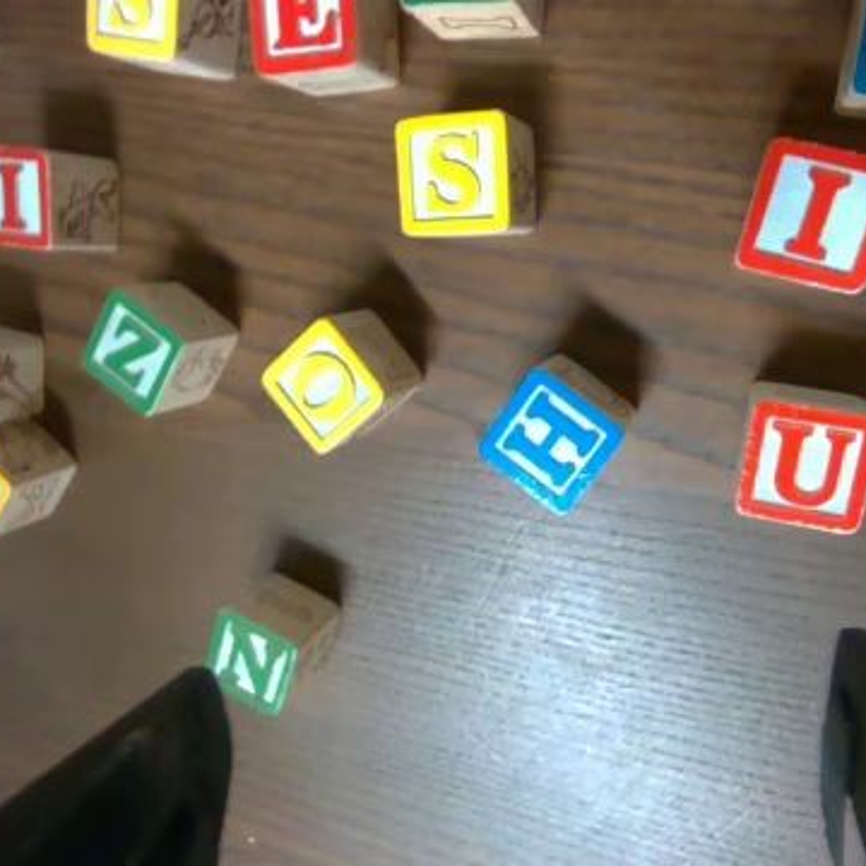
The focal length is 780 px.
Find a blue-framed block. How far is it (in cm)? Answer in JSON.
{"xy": [549, 441], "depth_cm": 20.9}
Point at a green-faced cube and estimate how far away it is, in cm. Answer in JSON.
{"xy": [164, 340], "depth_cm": 23.6}
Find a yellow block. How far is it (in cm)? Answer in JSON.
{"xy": [453, 145], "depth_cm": 19.9}
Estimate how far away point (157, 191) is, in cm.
26.0
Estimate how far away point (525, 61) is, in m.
0.22
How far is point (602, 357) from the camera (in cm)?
23.0
